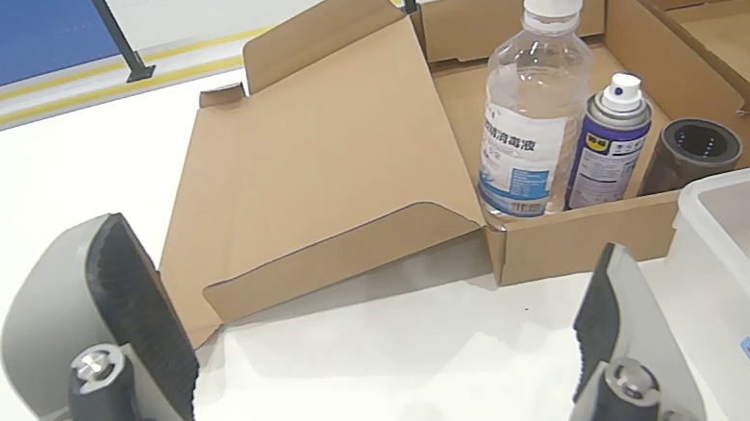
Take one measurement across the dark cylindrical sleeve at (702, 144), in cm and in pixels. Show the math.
Actual span ≈ 5.9 cm
Edges: (649, 164), (735, 133)
Span in pixels = √((735 - 649)² + (164 - 133)²) = 91 px
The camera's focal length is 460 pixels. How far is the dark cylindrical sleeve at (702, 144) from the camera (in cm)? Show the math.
Distance = focal length · actual span / span in pixels = 460 · 5.9 / 91 = 29.8 cm
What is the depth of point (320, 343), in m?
0.329
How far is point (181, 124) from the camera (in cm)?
53.8
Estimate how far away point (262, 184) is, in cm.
42.4
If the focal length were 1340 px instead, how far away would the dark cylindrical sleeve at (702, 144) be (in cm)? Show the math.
Distance = focal length · actual span / span in pixels = 1340 · 5.9 / 91 = 86.9 cm
